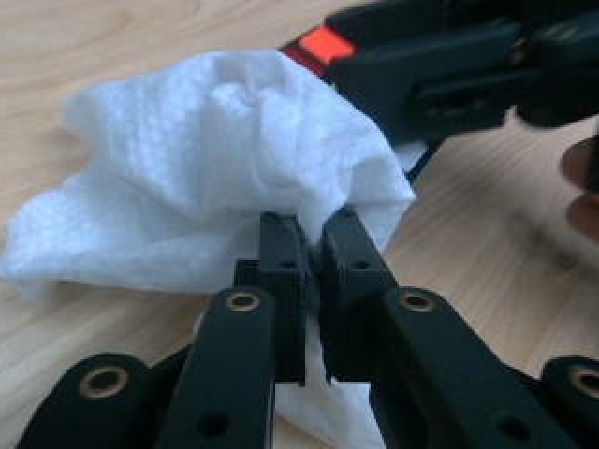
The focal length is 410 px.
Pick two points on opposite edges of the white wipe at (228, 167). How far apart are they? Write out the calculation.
Physical size ≈ 9.5 cm
Endpoints: (9, 223), (376, 130)
Size in pixels = sqrt((376 - 9)^2 + (223 - 130)^2) = 379 px
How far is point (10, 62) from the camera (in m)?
0.17
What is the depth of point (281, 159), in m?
0.09
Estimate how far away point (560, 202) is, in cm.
21.6
